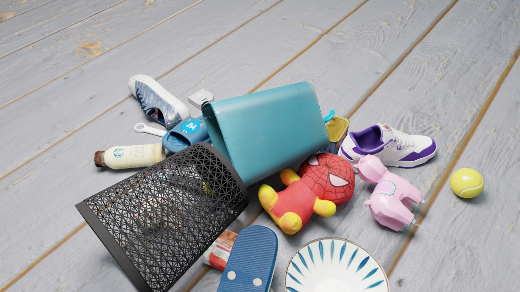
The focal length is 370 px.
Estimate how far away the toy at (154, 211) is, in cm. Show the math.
Edge pixels: (133, 213), (181, 213)
Real span ≈ 10.3 cm
Span in pixels = 181 - 133 = 48 px
Depth = focal length · real span / span in pixels = 370 · 10.3 / 48 = 79.4 cm
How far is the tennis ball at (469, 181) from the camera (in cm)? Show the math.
Edge pixels: (449, 183), (484, 183)
Real span ≈ 7.5 cm
Span in pixels = 484 - 449 = 35 px
Depth = focal length · real span / span in pixels = 370 · 7.5 / 35 = 79.3 cm
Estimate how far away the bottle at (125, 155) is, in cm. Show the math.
Edge pixels: (94, 159), (165, 154)
Real span ≈ 17.4 cm
Span in pixels = √((165 - 94)² + (159 - 154)²) = 71 px
Depth = focal length · real span / span in pixels = 370 · 17.4 / 71 = 90.7 cm
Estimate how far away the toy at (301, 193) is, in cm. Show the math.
Edge pixels: (266, 211), (353, 168)
Real span ≈ 20.6 cm
Span in pixels = √((353 - 266)² + (211 - 168)²) = 97 px
Depth = focal length · real span / span in pixels = 370 · 20.6 / 97 = 78.6 cm
